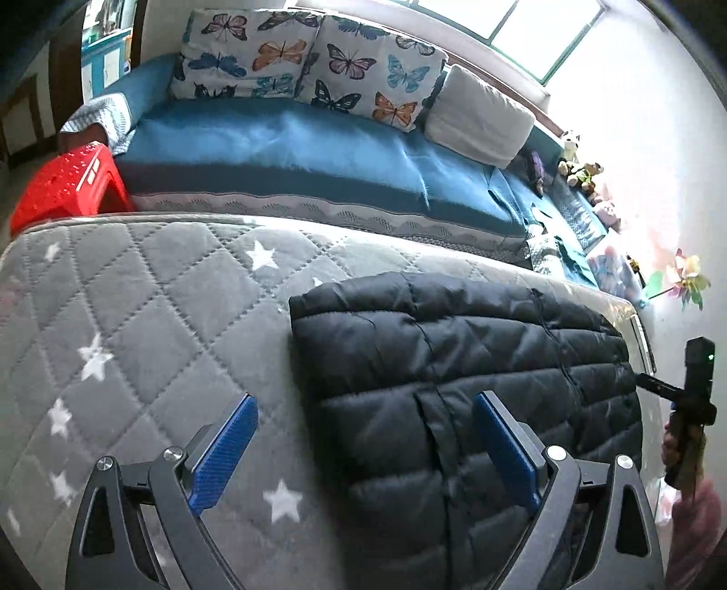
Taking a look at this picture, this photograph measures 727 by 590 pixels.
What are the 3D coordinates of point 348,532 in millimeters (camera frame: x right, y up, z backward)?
(-8, -152, -151)

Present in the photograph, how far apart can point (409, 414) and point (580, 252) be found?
5.810ft

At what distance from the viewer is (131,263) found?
0.177 meters

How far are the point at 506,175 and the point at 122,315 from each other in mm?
1790

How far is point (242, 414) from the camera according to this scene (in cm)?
10.2

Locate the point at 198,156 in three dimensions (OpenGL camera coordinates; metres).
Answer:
(-0.541, 0.529, -0.714)

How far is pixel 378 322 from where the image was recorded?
0.184 m

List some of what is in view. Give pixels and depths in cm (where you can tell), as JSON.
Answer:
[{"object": "pinwheel", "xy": [686, 282]}, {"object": "dark navy quilted puffer jacket", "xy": [464, 372], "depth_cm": 18.7}, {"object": "blue sofa", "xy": [296, 150], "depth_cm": 84.1}, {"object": "grey star-patterned quilted mattress", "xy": [136, 318], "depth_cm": 16.4}, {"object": "white pillow", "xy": [482, 114], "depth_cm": 111.7}, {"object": "red plastic stool", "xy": [68, 182]}]

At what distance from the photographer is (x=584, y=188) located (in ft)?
4.369

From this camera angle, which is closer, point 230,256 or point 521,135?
point 230,256

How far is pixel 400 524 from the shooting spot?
0.123 m

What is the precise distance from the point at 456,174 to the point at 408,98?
1.553 feet

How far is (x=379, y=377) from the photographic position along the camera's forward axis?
16.7cm

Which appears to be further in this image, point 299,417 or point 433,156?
point 433,156

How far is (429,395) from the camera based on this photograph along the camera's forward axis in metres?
0.169

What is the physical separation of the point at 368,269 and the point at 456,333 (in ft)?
0.331

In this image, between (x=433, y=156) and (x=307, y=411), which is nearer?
(x=307, y=411)

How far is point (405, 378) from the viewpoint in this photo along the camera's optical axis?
0.171 m
